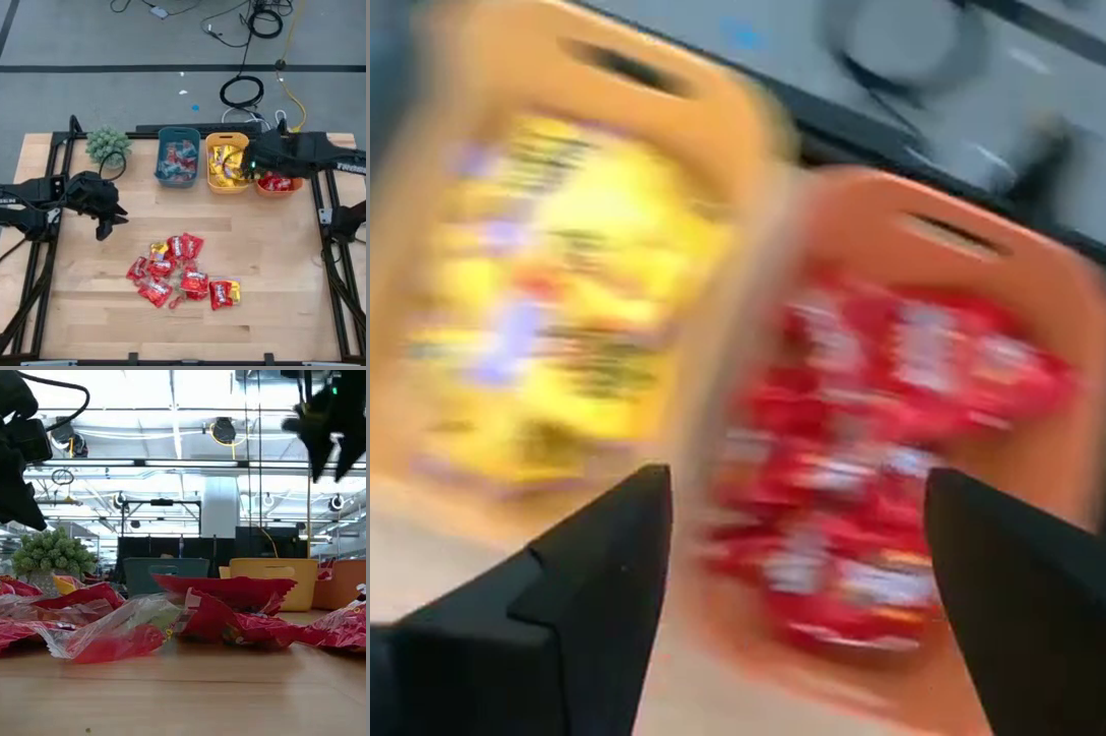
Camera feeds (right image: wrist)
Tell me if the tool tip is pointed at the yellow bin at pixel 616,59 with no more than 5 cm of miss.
no

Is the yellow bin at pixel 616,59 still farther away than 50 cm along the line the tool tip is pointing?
no

